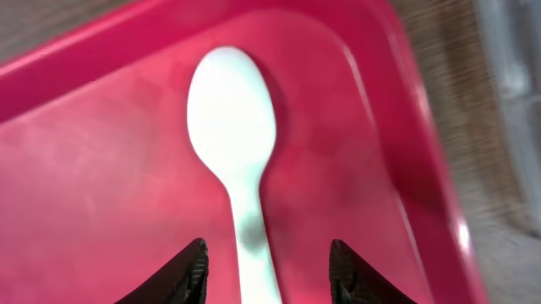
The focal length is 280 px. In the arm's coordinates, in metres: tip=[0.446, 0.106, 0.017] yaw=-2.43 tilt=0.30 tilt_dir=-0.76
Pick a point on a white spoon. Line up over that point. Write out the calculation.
White spoon: pixel (232, 136)
Where the gripper would land: (269, 226)
Gap right in the image ≈ -0.015 m
Gap up in the image ≈ 0.039 m
Image right, in the arm's axes = (cos(yaw), sin(yaw)) = (cos(-2.43), sin(-2.43)) = (-0.757, -0.653)
Image up, in the arm's axes = (-sin(yaw), cos(yaw)) = (0.653, -0.757)
Move = gap right × image right + gap up × image up = -0.015 × (-0.757, -0.653) + 0.039 × (0.653, -0.757) = (0.037, -0.020) m
Target = tip + move = (0.446, 0.106) + (0.037, -0.020) = (0.483, 0.086) m
Length of the move = √(0.037² + (-0.020)²) = 0.042 m
Lined up before moving (within 0.02 m)? 0.042 ≥ 0.02, so no
